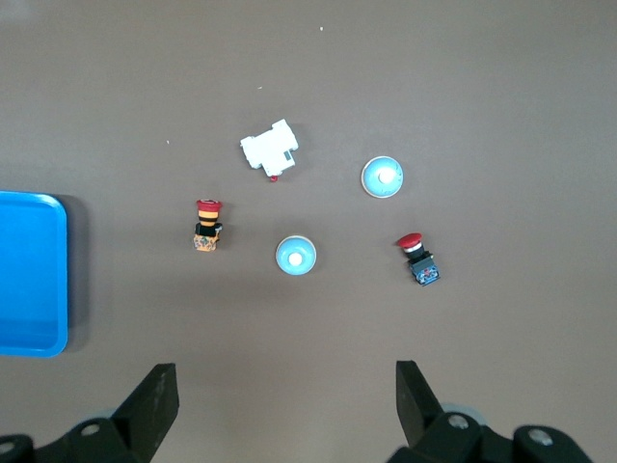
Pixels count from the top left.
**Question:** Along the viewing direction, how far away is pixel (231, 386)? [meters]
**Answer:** 0.633 meters

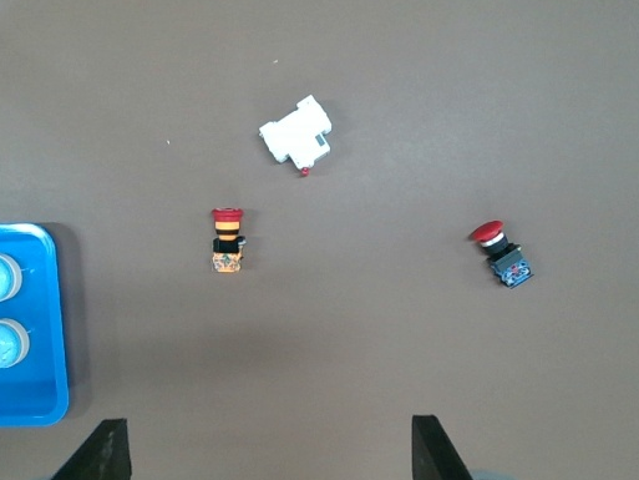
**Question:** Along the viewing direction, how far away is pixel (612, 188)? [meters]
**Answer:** 0.598 meters

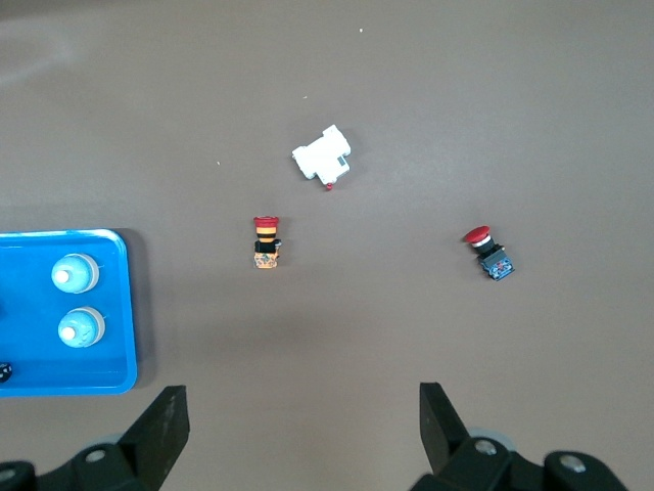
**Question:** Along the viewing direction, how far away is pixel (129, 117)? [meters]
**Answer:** 0.614 meters

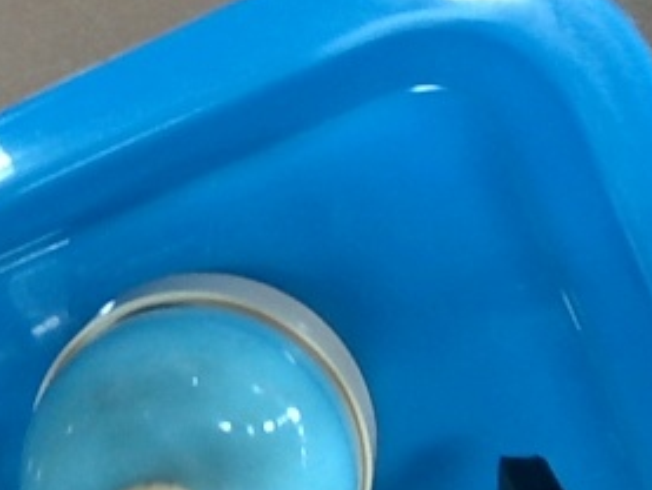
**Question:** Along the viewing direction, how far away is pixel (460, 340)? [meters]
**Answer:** 0.174 meters

